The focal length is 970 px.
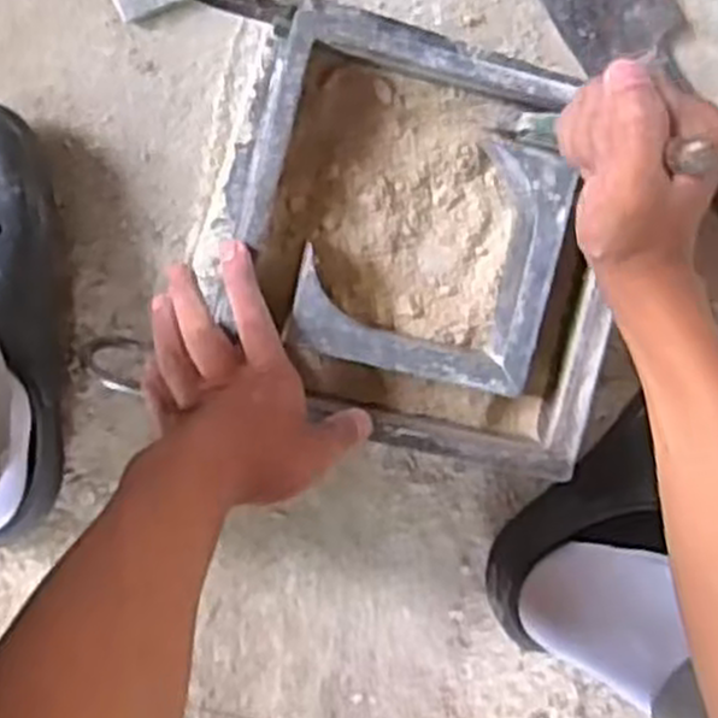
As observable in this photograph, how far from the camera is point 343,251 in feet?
1.930

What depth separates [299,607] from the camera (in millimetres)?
709

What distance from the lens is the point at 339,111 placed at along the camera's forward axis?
580 millimetres

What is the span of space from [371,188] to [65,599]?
33.4 centimetres

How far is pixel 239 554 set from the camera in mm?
706

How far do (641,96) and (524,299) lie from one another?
20.2cm

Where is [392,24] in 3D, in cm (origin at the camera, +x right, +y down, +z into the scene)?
(2.3, -22.9, 63.9)

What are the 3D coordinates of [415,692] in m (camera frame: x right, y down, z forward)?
(0.041, 0.234, 0.736)

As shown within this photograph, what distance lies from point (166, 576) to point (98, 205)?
0.371 meters

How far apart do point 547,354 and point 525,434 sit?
0.171ft

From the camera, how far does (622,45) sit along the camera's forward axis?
0.663m

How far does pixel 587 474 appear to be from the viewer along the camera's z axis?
0.690m

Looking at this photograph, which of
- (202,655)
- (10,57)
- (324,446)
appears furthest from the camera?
(202,655)

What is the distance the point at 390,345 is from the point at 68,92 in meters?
0.280

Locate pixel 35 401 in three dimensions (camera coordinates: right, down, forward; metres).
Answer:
(-0.193, 0.023, 0.592)

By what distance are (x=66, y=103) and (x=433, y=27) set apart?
0.845 ft

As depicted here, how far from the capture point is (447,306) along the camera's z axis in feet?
1.991

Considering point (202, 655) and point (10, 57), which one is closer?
point (10, 57)

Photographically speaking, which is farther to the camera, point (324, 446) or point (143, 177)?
point (143, 177)

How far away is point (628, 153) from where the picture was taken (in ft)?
1.259

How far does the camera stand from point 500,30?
66.7 cm

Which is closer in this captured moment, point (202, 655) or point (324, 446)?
point (324, 446)

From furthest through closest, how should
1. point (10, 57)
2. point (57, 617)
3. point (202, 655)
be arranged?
point (202, 655) > point (10, 57) > point (57, 617)
